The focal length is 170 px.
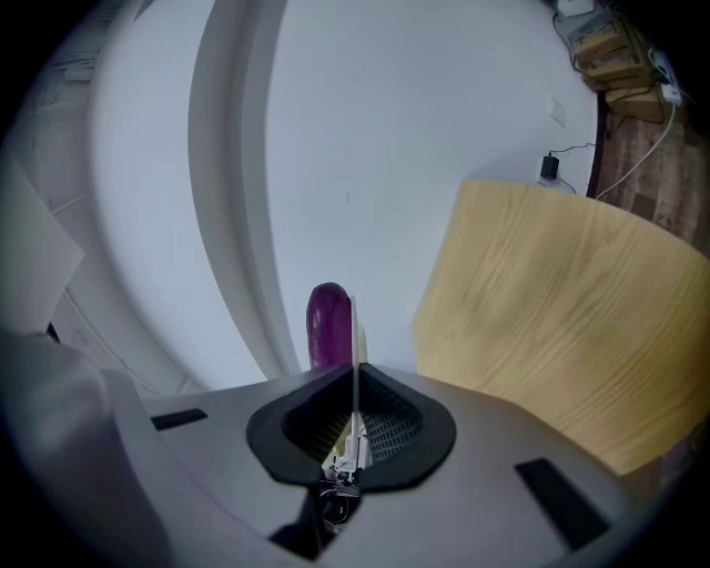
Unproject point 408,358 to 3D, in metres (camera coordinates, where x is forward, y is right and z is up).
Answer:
(0.899, 0.303, -0.444)

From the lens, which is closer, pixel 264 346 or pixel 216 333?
pixel 216 333

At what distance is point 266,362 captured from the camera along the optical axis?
3.042 ft

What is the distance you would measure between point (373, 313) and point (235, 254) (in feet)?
2.08

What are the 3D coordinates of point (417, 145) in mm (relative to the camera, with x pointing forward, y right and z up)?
(381, 173, 385)

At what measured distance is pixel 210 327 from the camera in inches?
27.51

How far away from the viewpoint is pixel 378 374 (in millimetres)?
88

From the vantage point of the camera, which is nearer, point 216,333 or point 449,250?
point 449,250

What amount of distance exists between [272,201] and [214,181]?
0.699ft

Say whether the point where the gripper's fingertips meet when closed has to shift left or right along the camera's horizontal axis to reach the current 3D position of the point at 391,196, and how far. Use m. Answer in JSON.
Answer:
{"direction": "right", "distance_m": 0.111}

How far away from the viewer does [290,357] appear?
103.5 centimetres

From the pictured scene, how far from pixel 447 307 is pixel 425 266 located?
18.8cm

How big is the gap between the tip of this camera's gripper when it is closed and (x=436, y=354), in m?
0.46

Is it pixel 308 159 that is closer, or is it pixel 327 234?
pixel 308 159

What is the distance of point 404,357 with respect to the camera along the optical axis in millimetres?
897

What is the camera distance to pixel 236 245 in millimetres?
590

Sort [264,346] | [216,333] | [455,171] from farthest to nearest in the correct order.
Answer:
1. [264,346]
2. [216,333]
3. [455,171]

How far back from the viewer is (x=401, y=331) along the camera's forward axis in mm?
777

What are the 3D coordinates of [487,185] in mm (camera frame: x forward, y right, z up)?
(300, 306, 226)

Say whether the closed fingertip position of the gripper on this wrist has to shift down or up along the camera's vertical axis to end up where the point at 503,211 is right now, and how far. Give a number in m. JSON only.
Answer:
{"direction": "up", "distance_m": 0.193}

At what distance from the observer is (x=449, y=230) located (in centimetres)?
48.7

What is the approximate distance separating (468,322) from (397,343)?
54.2 centimetres

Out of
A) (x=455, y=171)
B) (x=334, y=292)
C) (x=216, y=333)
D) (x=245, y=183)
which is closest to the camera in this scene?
(x=334, y=292)

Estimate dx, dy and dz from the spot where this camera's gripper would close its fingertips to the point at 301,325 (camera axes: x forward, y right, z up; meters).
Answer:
(0.726, -0.280, -0.172)

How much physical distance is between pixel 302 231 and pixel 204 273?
15.74 inches

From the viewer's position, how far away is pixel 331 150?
0.41 metres

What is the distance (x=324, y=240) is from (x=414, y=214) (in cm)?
31.1
